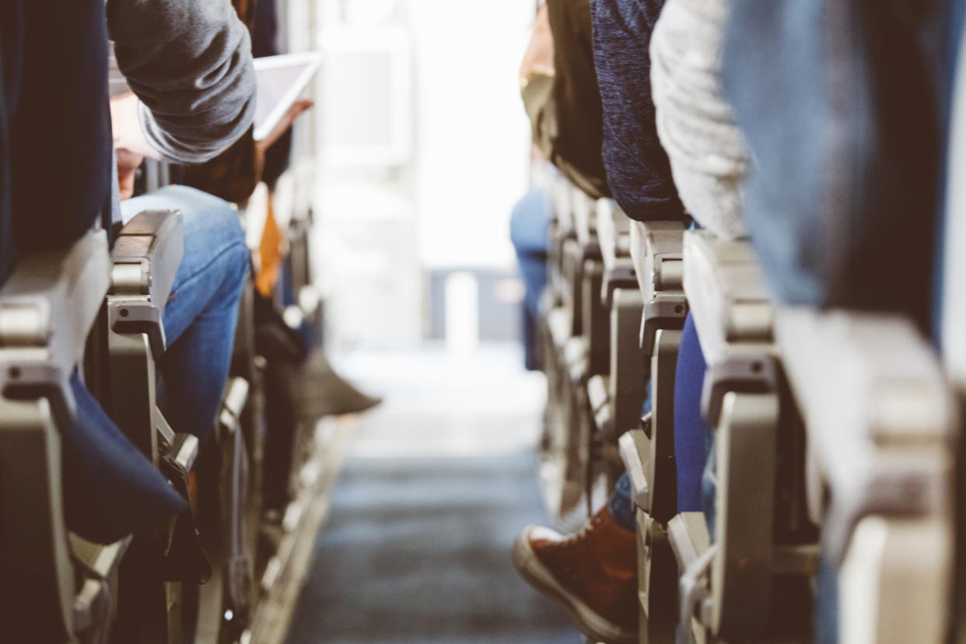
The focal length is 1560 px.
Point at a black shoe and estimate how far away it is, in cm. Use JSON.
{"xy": [330, 391], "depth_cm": 353.4}
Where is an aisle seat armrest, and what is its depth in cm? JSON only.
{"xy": [869, 415], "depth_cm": 146.2}
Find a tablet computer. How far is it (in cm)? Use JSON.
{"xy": [280, 86], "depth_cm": 246.5}
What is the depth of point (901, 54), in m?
1.460
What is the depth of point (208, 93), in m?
2.063
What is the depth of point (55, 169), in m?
1.712
